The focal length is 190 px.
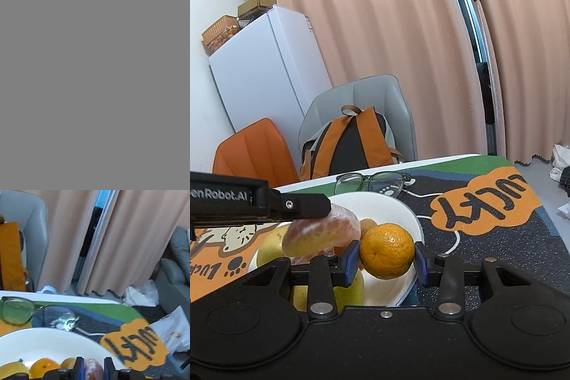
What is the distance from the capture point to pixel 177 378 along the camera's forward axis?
85mm

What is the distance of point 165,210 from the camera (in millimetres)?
1600

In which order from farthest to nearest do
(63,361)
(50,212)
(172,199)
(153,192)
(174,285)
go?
(174,285) > (172,199) > (153,192) > (50,212) > (63,361)

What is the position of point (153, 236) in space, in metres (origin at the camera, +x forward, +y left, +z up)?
(1.726, -0.544, 0.469)

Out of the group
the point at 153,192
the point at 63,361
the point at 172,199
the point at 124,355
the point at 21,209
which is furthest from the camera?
the point at 172,199

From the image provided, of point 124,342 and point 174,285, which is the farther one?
point 174,285

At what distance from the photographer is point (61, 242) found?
1454mm

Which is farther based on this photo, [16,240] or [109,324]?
[16,240]

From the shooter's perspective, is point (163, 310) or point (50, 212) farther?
point (163, 310)

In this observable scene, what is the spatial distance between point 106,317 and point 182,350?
1186mm

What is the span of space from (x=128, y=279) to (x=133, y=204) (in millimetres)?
760

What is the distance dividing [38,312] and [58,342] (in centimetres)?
8.9

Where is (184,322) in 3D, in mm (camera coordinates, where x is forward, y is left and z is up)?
(1442, -741, -292)

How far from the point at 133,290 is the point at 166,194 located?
1.018 m

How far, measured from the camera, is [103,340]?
1.060 feet

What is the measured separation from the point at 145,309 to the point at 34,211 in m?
1.408

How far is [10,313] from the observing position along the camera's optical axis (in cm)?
29.3

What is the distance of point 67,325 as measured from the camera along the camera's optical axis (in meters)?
0.315

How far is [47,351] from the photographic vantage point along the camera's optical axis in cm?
23.4

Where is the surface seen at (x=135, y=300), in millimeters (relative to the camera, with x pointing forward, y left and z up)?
(1876, -402, -146)

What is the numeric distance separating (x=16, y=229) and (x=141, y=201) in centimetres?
120.8

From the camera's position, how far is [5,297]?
1.010 ft

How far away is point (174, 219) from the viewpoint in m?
1.723
